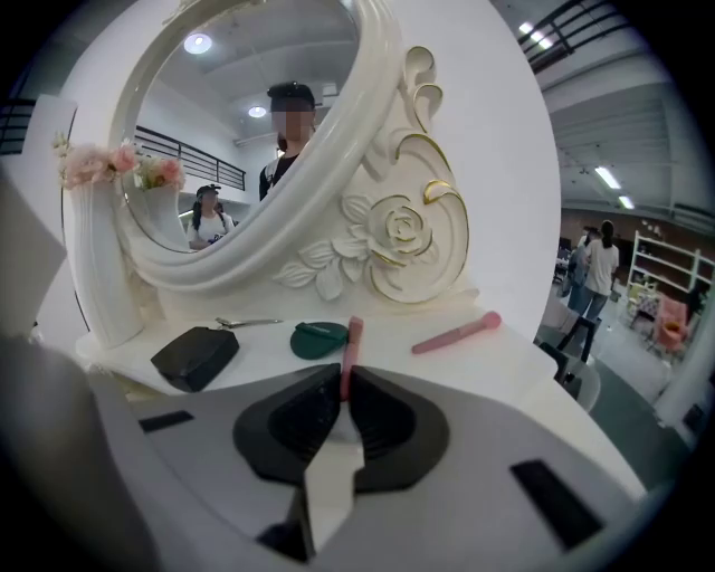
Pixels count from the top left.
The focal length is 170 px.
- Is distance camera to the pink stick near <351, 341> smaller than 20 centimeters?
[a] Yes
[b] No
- [a] Yes
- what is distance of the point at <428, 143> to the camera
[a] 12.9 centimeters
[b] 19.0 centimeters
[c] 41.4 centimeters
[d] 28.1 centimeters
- [a] 12.9 centimeters
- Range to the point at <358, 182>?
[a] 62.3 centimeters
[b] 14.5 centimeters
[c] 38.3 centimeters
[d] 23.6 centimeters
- [b] 14.5 centimeters
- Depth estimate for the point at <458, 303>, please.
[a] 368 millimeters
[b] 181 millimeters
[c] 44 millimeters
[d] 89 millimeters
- [b] 181 millimeters
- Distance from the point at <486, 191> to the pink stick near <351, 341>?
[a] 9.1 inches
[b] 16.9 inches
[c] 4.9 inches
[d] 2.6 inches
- [a] 9.1 inches
